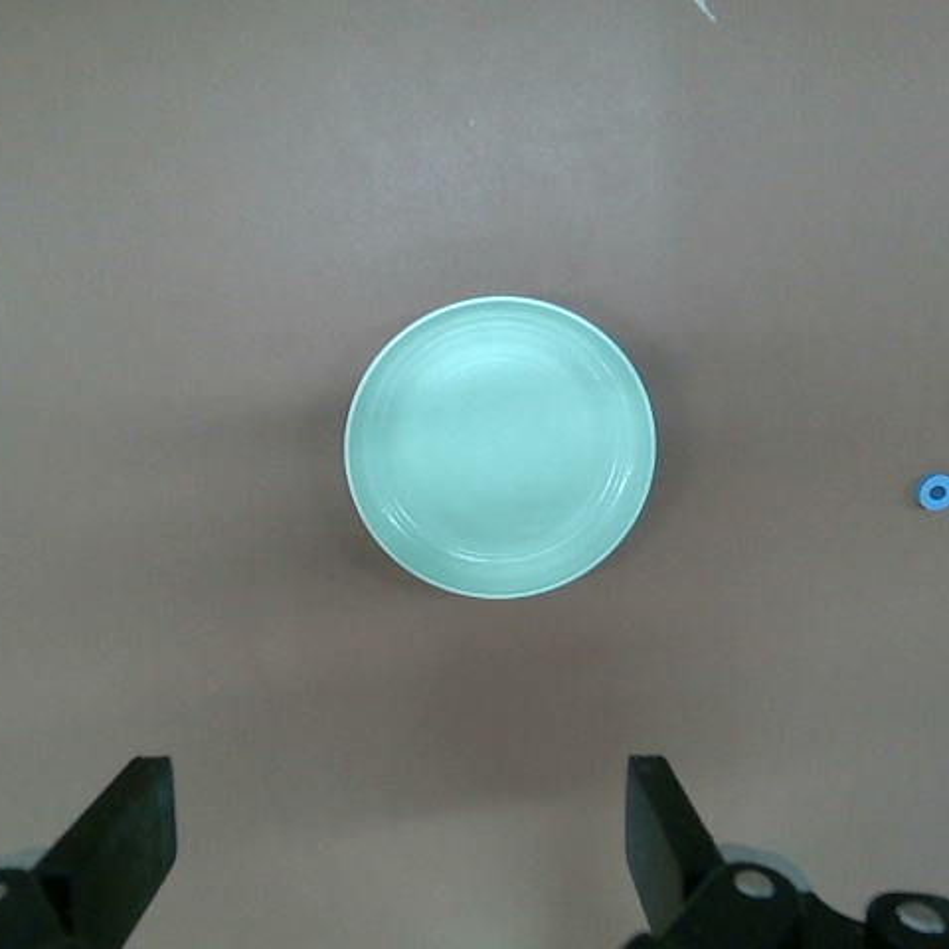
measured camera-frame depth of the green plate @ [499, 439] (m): 0.508
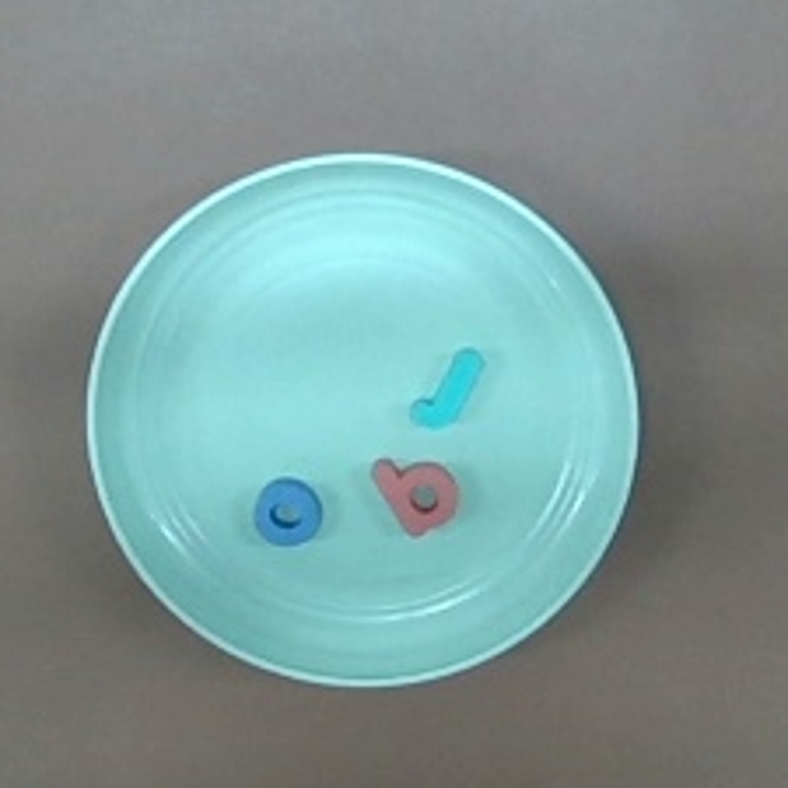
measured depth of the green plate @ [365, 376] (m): 0.506
